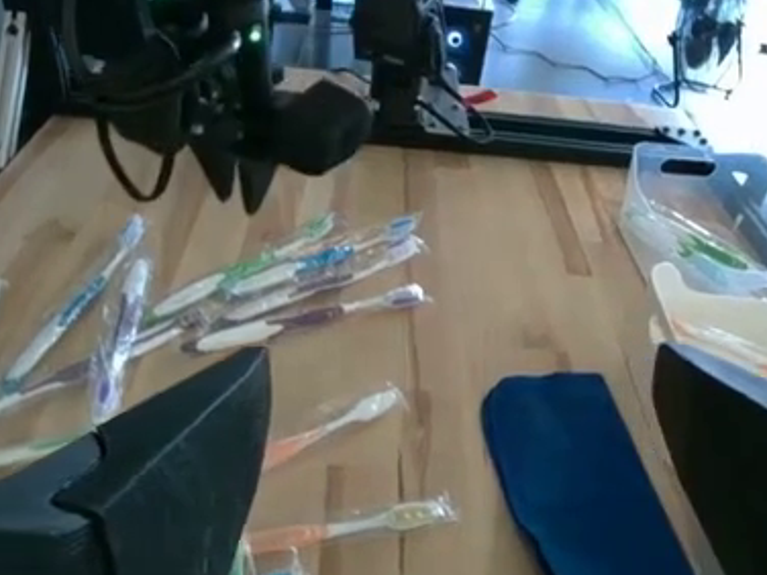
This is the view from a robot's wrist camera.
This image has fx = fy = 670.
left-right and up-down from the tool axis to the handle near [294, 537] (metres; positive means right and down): (-0.078, 0.213)
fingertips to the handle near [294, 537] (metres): 0.298
